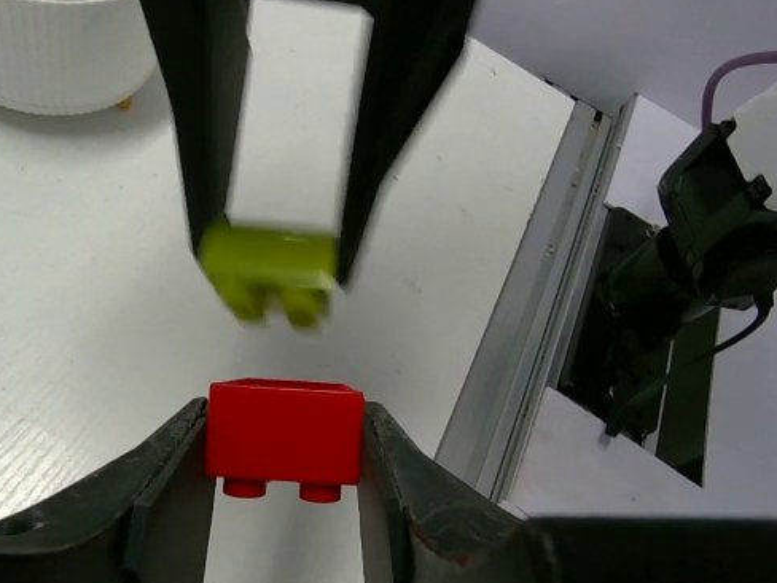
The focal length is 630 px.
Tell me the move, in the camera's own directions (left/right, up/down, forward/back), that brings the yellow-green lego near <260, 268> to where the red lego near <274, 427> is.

Right by 0.5cm; down by 3.5cm; back by 2.0cm

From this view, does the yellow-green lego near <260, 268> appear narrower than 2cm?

Nope

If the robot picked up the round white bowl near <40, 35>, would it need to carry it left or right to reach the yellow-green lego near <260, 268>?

Right

